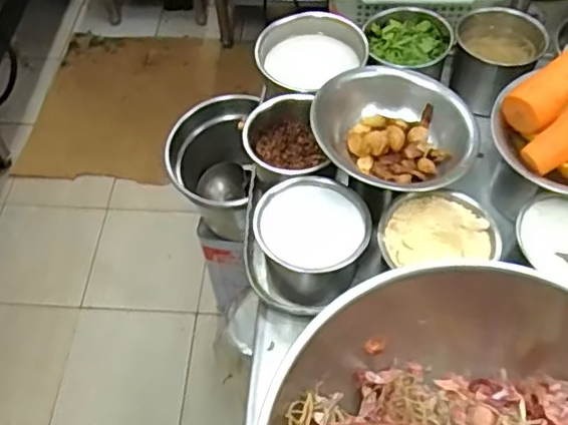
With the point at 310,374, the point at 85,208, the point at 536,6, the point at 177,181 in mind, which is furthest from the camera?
the point at 85,208

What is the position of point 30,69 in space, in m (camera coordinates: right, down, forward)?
(-0.839, -0.473, 1.977)

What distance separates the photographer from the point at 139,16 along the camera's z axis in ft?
7.27

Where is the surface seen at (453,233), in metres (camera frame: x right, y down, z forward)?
(0.152, 0.018, 0.536)

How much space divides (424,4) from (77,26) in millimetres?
1784

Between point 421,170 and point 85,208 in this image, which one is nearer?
point 421,170

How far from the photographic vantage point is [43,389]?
1.44m

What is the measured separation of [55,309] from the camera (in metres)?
1.56

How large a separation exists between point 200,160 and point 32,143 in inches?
35.46

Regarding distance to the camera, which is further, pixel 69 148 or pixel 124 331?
pixel 69 148

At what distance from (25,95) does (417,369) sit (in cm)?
183.3

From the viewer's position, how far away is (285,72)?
0.67 m

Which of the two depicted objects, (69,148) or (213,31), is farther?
(213,31)

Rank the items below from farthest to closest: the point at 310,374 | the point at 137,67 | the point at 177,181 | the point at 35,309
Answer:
the point at 137,67, the point at 35,309, the point at 177,181, the point at 310,374

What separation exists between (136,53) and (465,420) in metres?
1.86

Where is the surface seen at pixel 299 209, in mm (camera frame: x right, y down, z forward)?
(14, -2, 541)

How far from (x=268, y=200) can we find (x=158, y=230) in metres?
1.15

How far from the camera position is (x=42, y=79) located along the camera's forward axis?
81.29 inches

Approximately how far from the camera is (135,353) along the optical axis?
4.882 ft

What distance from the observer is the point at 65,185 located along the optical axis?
179.5 centimetres

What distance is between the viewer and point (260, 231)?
1.736 feet

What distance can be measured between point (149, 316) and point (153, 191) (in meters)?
0.41

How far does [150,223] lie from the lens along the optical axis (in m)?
1.67
